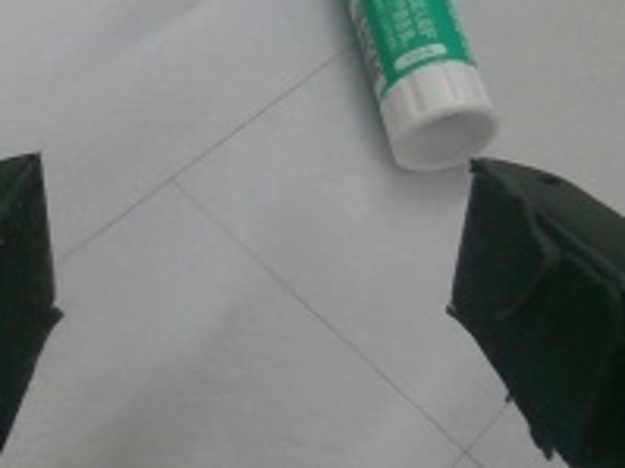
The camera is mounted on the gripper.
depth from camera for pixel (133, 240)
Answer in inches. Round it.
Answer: Approx. 6 in
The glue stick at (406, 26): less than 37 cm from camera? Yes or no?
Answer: Yes
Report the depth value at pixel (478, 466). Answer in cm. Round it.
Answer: Approx. 14 cm
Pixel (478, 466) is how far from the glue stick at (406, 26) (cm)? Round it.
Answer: Approx. 10 cm
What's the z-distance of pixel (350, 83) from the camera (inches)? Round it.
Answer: Approx. 8 in
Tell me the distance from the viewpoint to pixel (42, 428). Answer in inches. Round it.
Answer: Approx. 5 in
